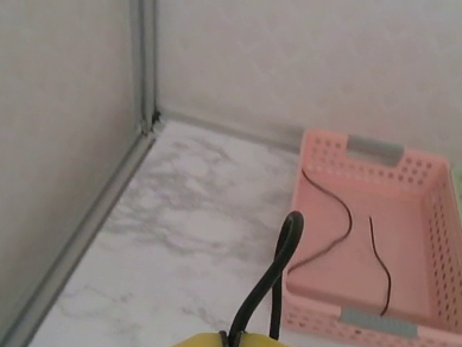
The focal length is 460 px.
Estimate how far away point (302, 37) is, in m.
0.643
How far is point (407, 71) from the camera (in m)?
0.632
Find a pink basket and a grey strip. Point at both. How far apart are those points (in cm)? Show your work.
Pink basket: pixel (399, 187), depth ≈ 69.0 cm
Grey strip: pixel (354, 317), depth ≈ 47.4 cm
Offset in the image plane ≈ 19.5 cm
Depth offset = 69.0 - 47.4 = 21.6 cm
Distance = √(offset in the image plane² + depth offset²) = √(19.5² + 21.6²) = 29.1 cm
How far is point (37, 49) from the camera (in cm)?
46.8
